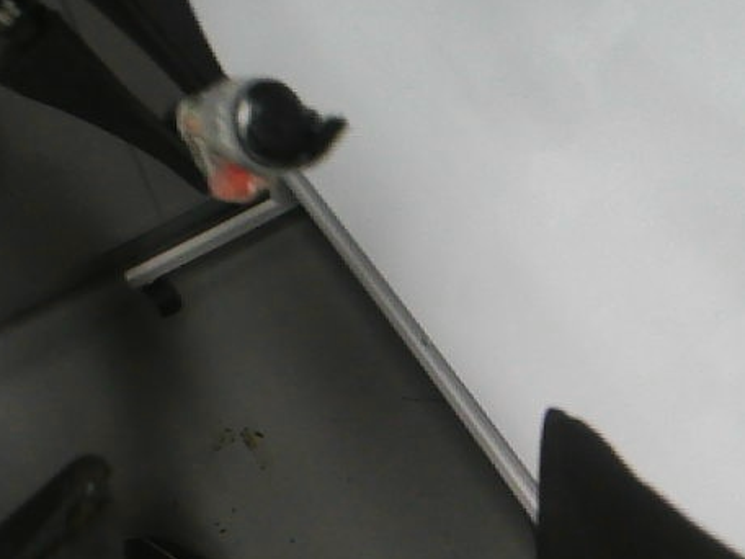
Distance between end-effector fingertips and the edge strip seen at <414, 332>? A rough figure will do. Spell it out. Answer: Four hundred nine millimetres
